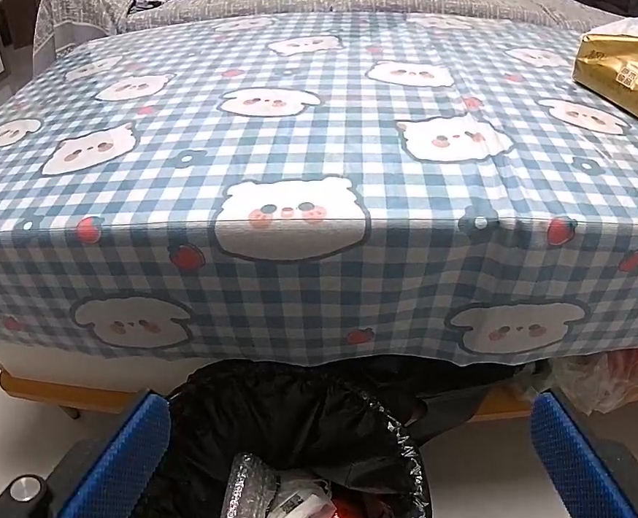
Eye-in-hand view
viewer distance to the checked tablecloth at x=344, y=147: 358 millimetres
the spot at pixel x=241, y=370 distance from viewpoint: 443 millimetres
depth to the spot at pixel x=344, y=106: 417 millimetres
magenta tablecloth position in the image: can't see any magenta tablecloth
